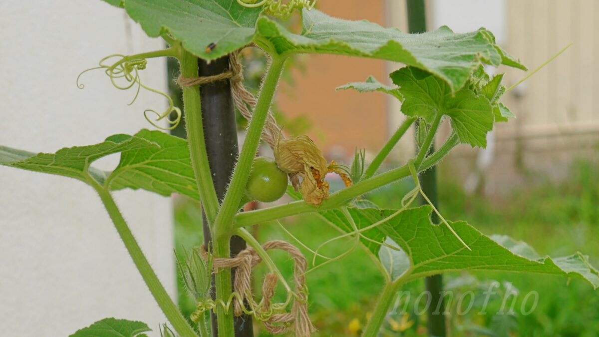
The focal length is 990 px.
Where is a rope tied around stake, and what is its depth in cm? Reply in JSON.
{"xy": [269, 289], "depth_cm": 56.6}
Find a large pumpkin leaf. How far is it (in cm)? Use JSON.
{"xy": [390, 45], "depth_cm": 42.7}
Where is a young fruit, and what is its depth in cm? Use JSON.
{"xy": [266, 181], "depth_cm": 51.4}
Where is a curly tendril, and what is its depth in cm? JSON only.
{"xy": [132, 79], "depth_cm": 57.8}
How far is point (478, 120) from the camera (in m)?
0.51
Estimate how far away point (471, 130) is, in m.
0.52
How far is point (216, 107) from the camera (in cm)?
55.4
